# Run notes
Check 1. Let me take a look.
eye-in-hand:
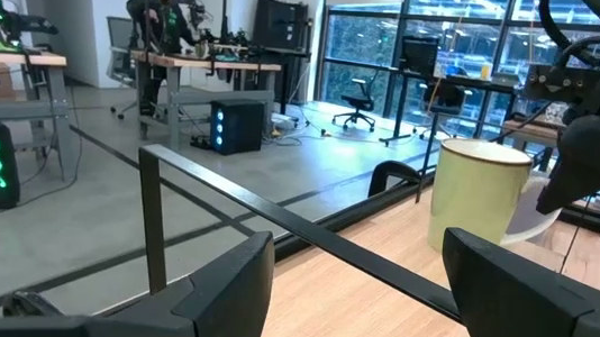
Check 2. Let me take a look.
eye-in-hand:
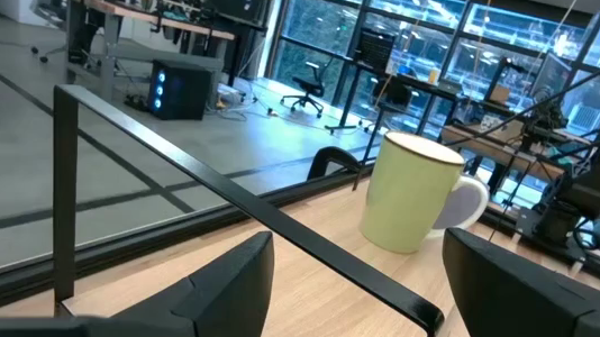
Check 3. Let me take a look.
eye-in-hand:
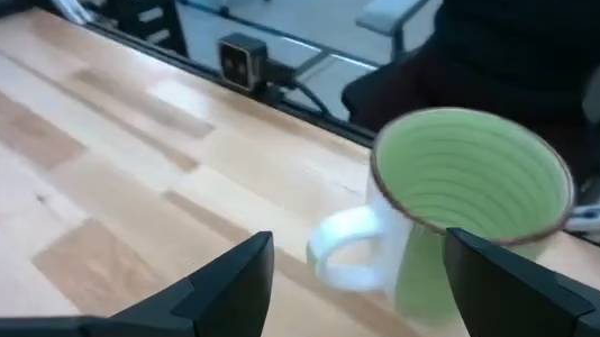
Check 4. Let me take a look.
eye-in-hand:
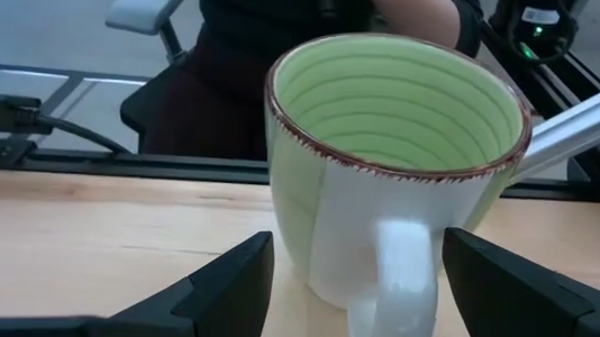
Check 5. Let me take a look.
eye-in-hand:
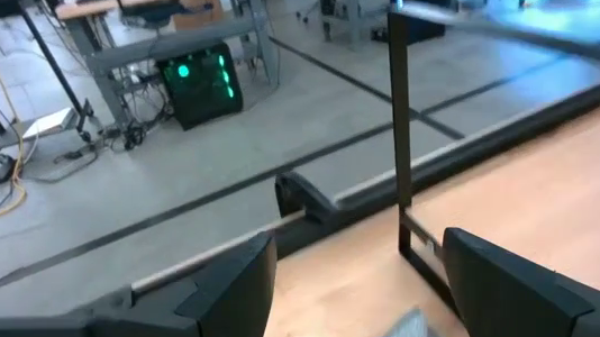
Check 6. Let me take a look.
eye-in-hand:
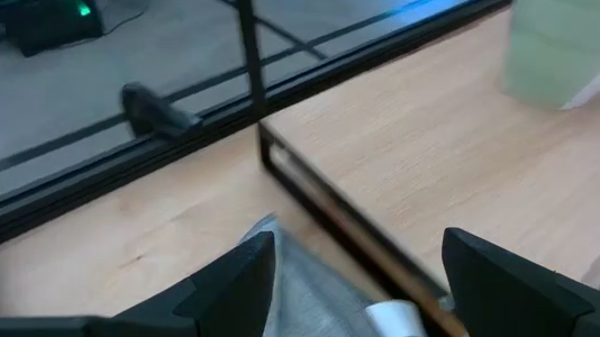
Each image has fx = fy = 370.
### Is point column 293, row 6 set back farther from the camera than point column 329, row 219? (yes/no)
Yes

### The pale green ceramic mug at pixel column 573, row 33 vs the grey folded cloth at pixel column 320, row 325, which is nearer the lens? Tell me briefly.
That would be the grey folded cloth.

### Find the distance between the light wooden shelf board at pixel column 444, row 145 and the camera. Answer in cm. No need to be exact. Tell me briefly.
I'd estimate 22 centimetres.

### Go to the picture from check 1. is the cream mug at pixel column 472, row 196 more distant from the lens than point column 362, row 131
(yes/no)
No

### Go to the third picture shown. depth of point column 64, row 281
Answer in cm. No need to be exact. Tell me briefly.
Point column 64, row 281 sits about 25 centimetres away.

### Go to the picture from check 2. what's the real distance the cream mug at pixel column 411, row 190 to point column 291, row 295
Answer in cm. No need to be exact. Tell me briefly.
About 17 centimetres, straight-line.

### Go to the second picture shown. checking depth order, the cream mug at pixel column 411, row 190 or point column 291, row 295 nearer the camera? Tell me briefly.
Pretty sure it's point column 291, row 295.

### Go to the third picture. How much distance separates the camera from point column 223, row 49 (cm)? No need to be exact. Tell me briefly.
It's roughly 37 centimetres from the lens.

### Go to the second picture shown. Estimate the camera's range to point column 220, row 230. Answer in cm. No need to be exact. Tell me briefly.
41 centimetres.

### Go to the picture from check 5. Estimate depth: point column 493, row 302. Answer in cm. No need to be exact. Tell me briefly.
Roughly 8 centimetres from the viewpoint.

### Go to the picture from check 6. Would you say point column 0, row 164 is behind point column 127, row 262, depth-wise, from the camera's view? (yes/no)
Yes

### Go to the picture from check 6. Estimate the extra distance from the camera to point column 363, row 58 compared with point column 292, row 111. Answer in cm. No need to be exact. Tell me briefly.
Close to 11 centimetres.

